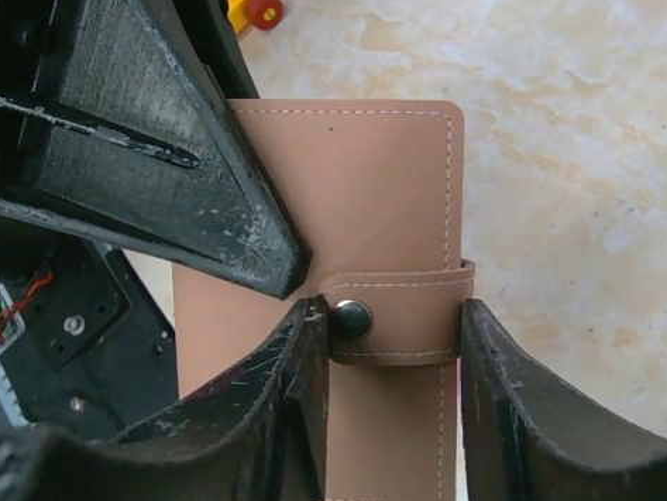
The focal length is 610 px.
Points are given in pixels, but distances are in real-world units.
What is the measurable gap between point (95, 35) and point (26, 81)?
2.0cm

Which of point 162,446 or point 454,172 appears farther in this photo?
point 454,172

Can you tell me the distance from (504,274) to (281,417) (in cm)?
28.6

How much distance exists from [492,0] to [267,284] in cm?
33.2

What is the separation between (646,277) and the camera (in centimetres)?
32.2

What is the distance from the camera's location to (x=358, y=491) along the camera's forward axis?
0.157 meters

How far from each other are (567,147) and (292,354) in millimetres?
302

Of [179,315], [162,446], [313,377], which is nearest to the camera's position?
[162,446]

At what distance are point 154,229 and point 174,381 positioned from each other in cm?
29.3

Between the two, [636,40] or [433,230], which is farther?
[636,40]

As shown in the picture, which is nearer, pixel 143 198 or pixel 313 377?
pixel 313 377

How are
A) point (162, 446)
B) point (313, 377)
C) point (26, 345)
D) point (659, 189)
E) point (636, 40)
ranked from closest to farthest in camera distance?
point (162, 446), point (313, 377), point (659, 189), point (636, 40), point (26, 345)

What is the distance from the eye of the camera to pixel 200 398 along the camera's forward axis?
9.1cm

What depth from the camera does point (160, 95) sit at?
0.469 feet

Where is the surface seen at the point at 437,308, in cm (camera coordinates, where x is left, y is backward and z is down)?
(-2.5, -14.1, 1.3)

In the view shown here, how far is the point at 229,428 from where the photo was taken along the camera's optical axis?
7.6 centimetres

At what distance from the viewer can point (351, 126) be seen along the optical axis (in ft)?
0.467

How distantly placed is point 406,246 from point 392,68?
0.983ft

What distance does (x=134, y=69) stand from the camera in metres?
0.143

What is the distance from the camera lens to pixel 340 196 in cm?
14.6

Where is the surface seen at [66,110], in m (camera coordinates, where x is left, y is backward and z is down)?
(0.061, -0.147, -0.032)

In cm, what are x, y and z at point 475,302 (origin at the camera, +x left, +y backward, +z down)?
(-3.2, -13.6, 1.2)

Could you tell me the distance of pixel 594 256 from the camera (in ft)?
1.100
